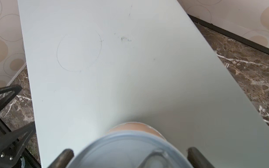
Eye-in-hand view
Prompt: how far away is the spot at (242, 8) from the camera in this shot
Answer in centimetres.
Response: 47.1

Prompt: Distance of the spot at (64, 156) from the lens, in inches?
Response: 3.4

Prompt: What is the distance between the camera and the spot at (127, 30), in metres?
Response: 0.179

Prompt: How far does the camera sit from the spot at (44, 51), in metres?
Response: 0.187

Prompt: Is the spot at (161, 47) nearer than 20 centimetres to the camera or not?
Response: yes

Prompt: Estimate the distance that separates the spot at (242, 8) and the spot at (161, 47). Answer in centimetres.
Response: 48.0

